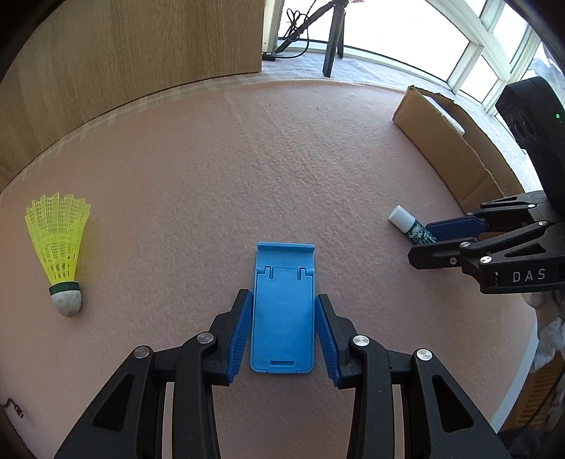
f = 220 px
**Estimate the distance that separates the spot at x=378, y=231 and the pink mat at x=248, y=170.**
It comes to 116 millimetres.

**How far from the camera would you say the pink mat at x=248, y=170 is?**
Roughly 169 millimetres from the viewpoint.

**Which one is less deep in the scene, the spot at x=439, y=220 or the spot at x=229, y=217?**
It looks like the spot at x=229, y=217 is nearer.

**What's the camera's distance to the spot at x=378, y=231?**
Looks like 162 millimetres.

**Please tell me whether the spot at x=418, y=122 or the spot at x=454, y=229 is farther from the camera.**
The more distant is the spot at x=418, y=122.

**Please give distance of the spot at x=454, y=229 from the spot at x=439, y=220.**
Just about 48 millimetres.

**What is the distance between the camera and the spot at x=289, y=161?**
That's 179 millimetres.

**In this picture, how far from the camera is the spot at x=374, y=155?**
The camera is 204 millimetres from the spot at x=374, y=155.

